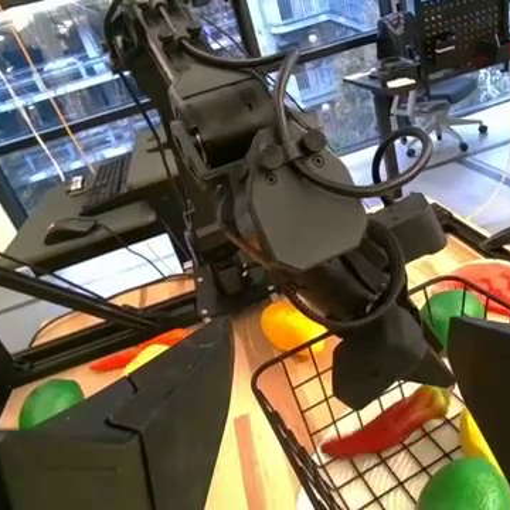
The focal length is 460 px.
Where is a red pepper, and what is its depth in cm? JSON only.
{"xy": [388, 420], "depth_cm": 43.5}
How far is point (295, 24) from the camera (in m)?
3.472
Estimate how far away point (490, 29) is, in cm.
230.8
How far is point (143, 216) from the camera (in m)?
1.063
